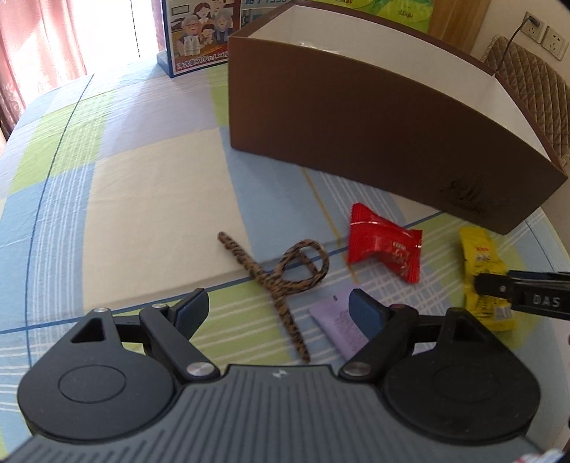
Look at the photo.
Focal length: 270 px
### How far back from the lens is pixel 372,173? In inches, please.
9.5

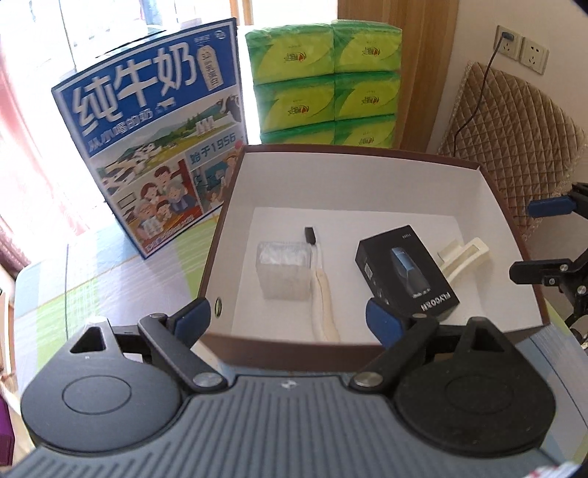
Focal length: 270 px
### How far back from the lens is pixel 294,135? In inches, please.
17.2

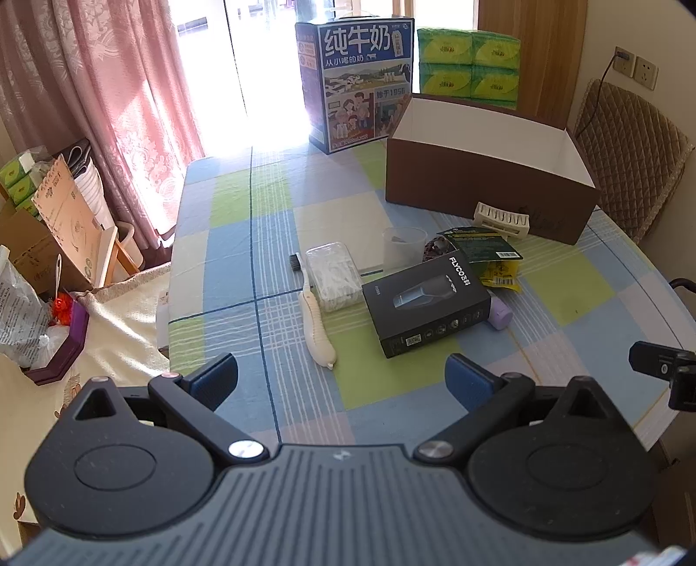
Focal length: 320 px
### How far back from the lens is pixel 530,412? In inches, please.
3.2

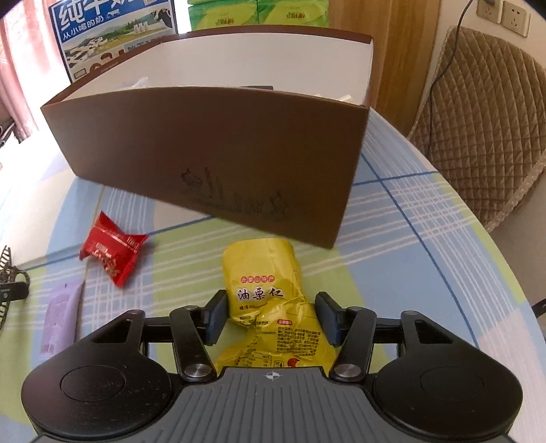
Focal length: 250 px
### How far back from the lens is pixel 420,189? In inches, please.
9.2

